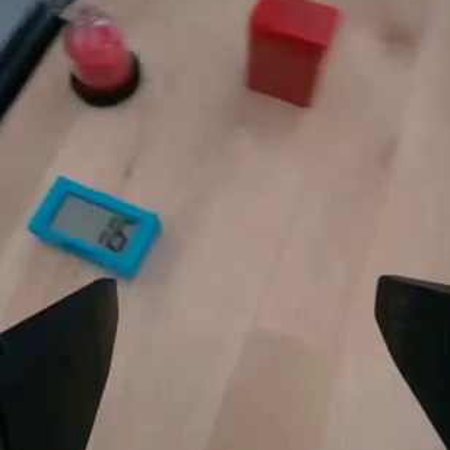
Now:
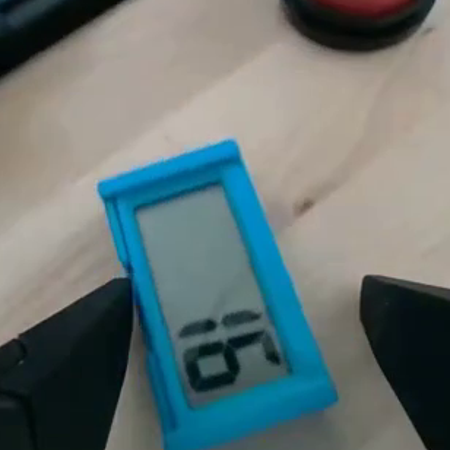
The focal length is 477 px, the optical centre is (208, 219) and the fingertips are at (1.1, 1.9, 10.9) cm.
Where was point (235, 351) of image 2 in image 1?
[121, 232]
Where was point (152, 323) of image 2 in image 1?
[84, 246]
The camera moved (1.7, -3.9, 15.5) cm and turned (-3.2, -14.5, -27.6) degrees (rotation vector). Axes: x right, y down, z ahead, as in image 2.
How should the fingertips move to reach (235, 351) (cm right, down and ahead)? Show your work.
Match in image 1: (121, 232)
Lens distortion: small
With the camera's turn undone = (121, 232) rotated by (3.2, 14.5, 27.6) degrees = (248, 193)
Shift in y = 193 - 351 = -158 px
Pixels from centre = 193 - 219 = -26 px
Depth = (focal length · move down - pixels from centre · move ahead) / shift = (477 · (-3.9) - (-26) · 15.5) / (-158) = (-1860.3 - (-403)) / (-158) = -1457.3 / (-158) = 9.2 cm
Right of the camera = (x - centre x) · depth / focal length = (235 - 208) · 9.2 / 477 = 0.5 cm
Down from the camera = (y - centre y) · depth / focal length = (351 - 219) · 9.2 / 477 = 2.5 cm
Offset = (right, down, depth) - fingertips = (0.5, 2.5, 9.2) - (1.1, 1.9, 10.9) = (-0.6, 0.6, -1.7) cm
Between the fingers? yes
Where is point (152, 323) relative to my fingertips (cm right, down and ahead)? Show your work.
Match in image 1: (84, 246)
Lens distortion: small
With the camera's turn undone = (84, 246) rotated by (3.2, 14.5, 27.6) degrees = (211, 189)
Shift in y = 189 - 323 = -134 px
Pixels from centre = 189 - 219 = -30 px
Depth = (focal length · move down - pixels from centre · move ahead) / shift = (477 · (-3.9) - (-30) · 15.5) / (-134) = (-1860.3 - (-465)) / (-134) = -1395.3 / (-134) = 10.4 cm
Right of the camera = (x - centre x) · depth / focal length = (152 - 208) · 10.4 / 477 = -1.2 cm
Down from the camera = (y - centre y) · depth / focal length = (323 - 219) · 10.4 / 477 = 2.3 cm
Offset = (right, down, depth) - fingertips = (-1.2, 2.3, 10.4) - (1.1, 1.9, 10.9) = (-2.3, 0.4, -0.5) cm
Between the fingers? maybe
